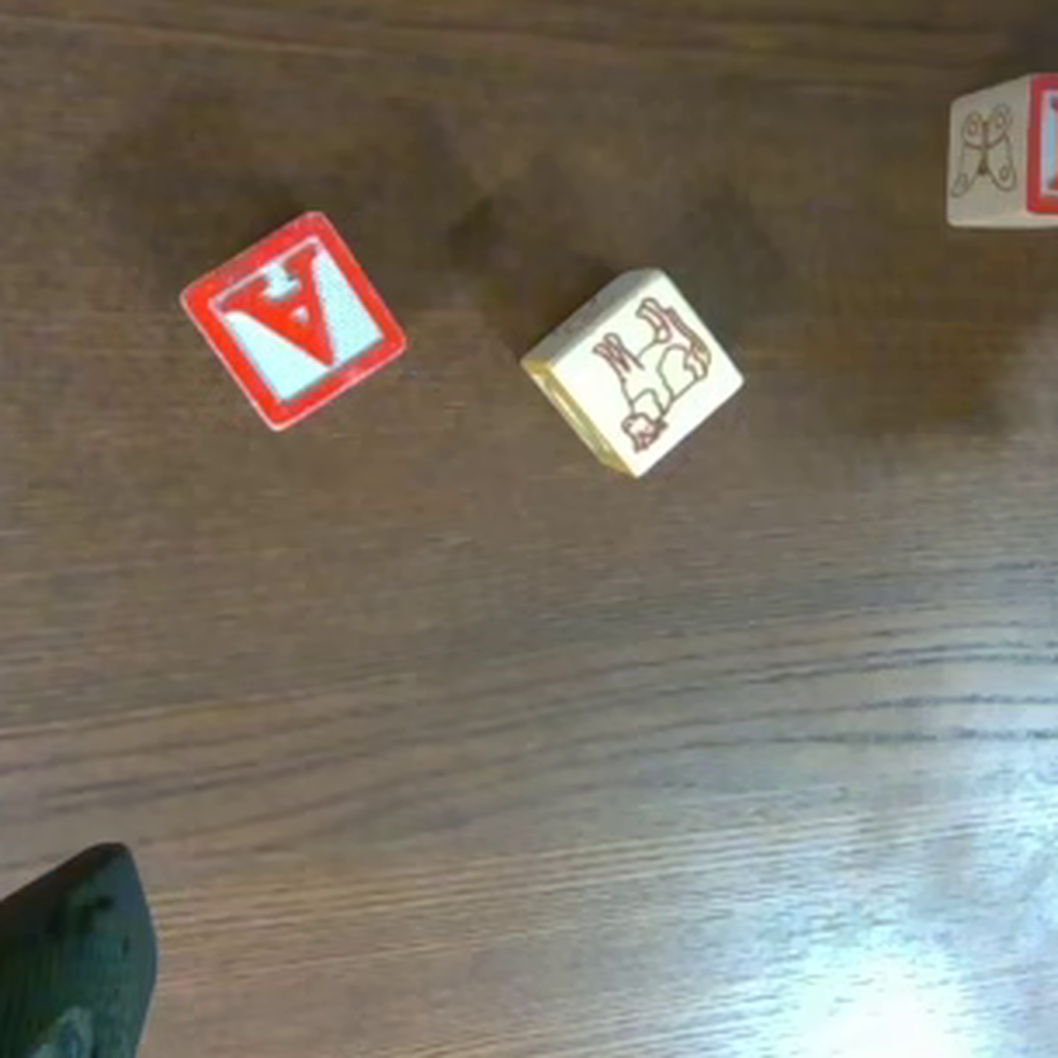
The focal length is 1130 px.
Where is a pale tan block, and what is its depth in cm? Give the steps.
Pixel: (633, 369)
Edge pixels: (573, 424), (700, 316)
Span in pixels = sqrt((700 - 573)^2 + (424 - 316)^2) = 167 px
Physical span: about 3.4 cm
Distance = focal length * physical span / span in pixels = 1130 * 3.4 / 167 = 23.0 cm
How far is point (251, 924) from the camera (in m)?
0.250
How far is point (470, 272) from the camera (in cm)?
24.3
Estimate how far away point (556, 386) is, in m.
0.230
